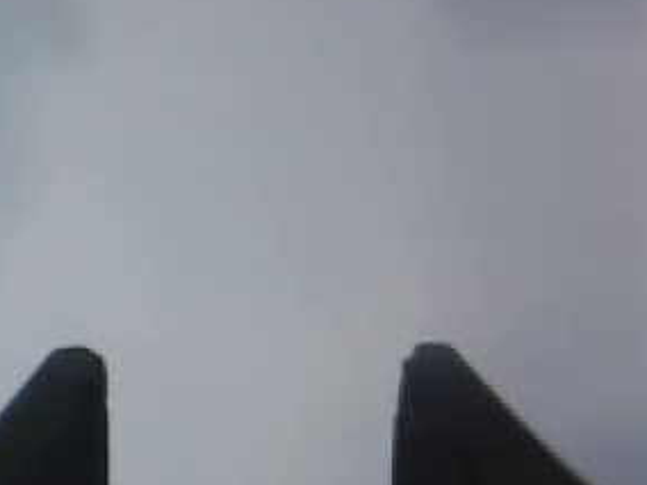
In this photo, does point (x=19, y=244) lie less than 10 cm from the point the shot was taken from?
no
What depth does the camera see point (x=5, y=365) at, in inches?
10.7 in
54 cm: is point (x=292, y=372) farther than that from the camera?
no
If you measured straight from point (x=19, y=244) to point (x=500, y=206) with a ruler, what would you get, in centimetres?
12.1 cm
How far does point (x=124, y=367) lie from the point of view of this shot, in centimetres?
27.8 cm
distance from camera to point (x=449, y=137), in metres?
0.287 m
